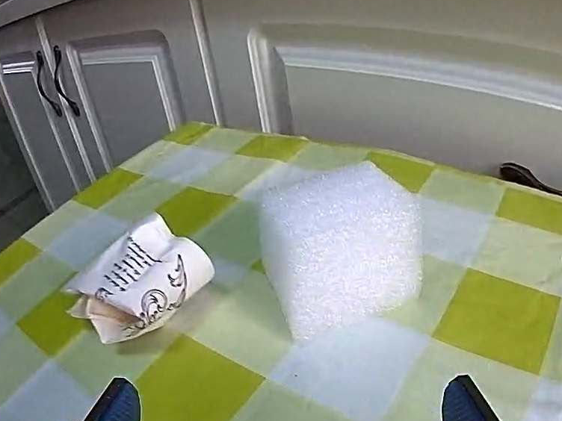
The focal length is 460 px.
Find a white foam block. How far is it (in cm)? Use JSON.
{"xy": [340, 248], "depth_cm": 19.2}
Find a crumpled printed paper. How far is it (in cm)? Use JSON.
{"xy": [142, 281], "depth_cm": 20.6}
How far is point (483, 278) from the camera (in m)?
0.235
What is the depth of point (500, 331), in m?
0.206
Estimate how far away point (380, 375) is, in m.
0.199
